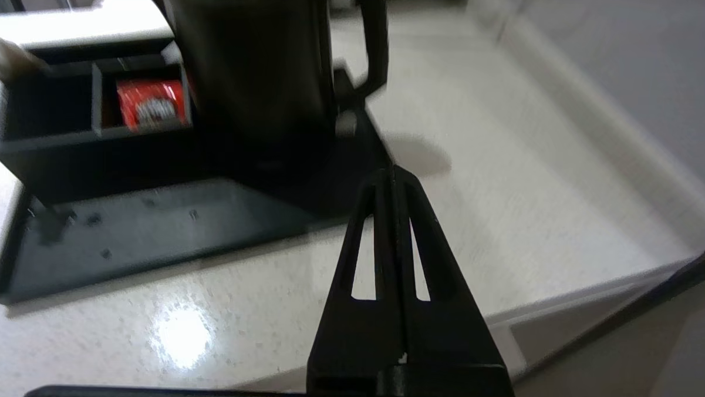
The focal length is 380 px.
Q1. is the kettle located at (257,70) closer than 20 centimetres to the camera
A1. no

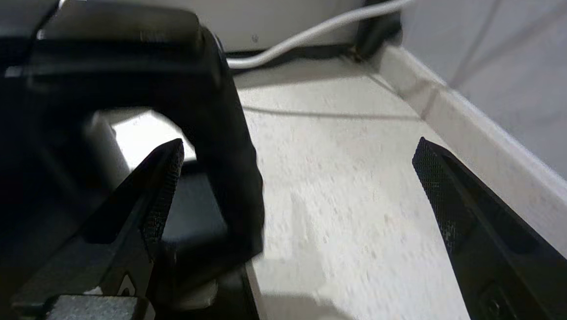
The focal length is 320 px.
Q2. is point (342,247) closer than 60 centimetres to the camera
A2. yes

